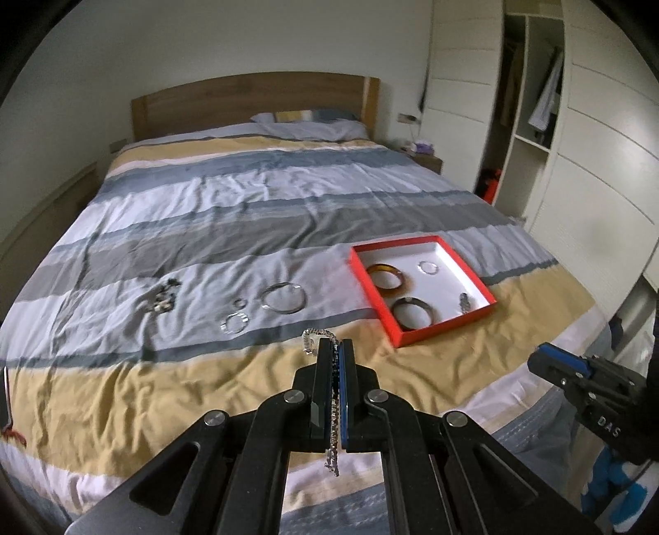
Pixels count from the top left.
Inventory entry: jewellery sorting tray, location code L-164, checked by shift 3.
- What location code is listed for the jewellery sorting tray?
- The location code listed is L-164.
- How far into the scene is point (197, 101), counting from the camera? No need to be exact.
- 122 cm.
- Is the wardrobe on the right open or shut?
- Partly open
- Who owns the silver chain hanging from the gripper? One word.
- Unknown
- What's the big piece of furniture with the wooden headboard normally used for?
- Sleeping or resting on
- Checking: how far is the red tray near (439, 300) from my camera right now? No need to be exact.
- 43 cm.
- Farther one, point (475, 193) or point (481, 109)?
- Point (475, 193).
